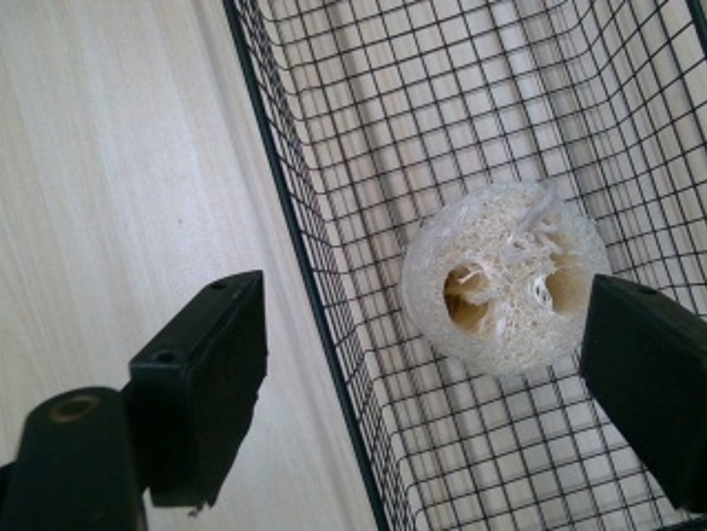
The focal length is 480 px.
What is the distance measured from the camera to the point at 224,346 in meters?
0.077

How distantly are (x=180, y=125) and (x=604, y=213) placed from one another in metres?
0.213

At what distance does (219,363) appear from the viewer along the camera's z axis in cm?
7.5

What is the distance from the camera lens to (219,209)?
0.794ft

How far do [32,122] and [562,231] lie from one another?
26.2 centimetres

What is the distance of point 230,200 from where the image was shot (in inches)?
9.51

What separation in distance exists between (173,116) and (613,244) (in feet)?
0.736

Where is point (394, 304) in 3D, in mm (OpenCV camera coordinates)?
(20, 19, 231)

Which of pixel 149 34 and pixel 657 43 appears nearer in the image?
pixel 657 43

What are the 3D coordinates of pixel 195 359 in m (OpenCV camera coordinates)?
(-0.022, 0.013, 0.068)

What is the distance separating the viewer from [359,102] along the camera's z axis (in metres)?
0.236

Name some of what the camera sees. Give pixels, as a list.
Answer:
- black wire basket [352, 133]

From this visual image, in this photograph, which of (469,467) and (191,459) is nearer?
(191,459)

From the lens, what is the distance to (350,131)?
0.235m

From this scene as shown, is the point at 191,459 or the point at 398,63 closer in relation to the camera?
the point at 191,459

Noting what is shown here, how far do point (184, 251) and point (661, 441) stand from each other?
0.219 meters

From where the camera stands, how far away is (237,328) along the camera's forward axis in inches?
3.23

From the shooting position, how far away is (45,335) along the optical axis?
24.8 cm
